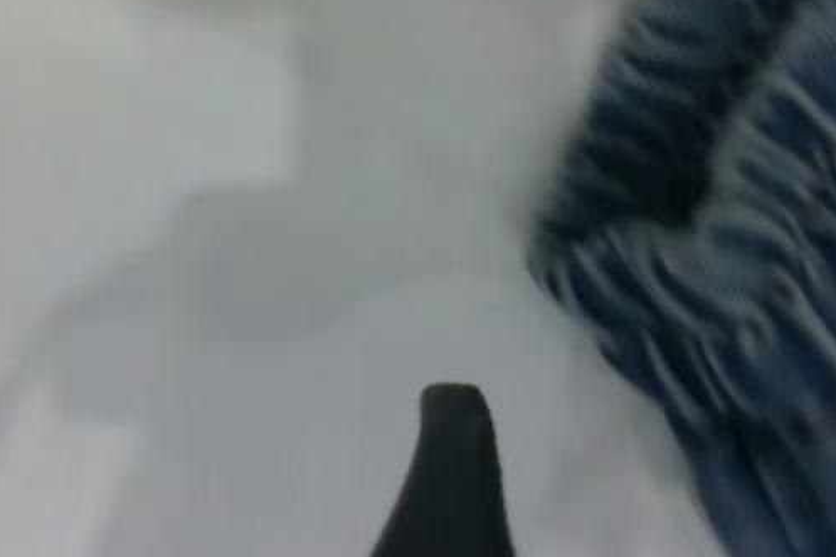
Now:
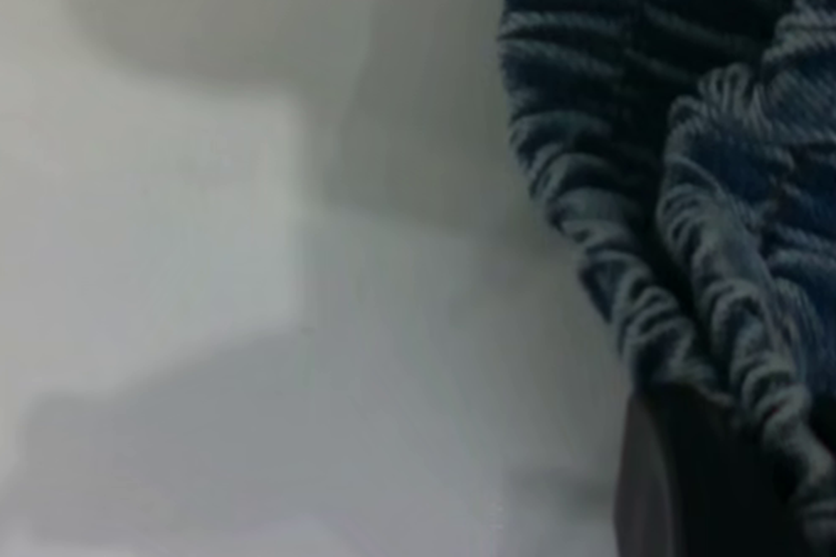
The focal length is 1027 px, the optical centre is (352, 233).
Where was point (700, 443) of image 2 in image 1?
on the gripper
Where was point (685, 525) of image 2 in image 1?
on the gripper
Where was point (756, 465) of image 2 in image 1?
on the gripper
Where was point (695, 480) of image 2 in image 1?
on the gripper
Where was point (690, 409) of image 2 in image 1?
on the gripper
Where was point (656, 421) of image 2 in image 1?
on the gripper
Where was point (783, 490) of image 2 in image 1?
on the gripper
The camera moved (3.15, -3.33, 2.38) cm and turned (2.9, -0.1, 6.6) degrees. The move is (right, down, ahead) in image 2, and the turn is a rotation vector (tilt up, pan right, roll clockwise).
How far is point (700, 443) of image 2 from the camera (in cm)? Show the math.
Same point in image 1: it moves with the camera, so can't triangulate
Depth by eye: about 11.1 cm
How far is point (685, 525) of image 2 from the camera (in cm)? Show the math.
Same point in image 1: it moves with the camera, so can't triangulate
Depth by eye: about 9.5 cm
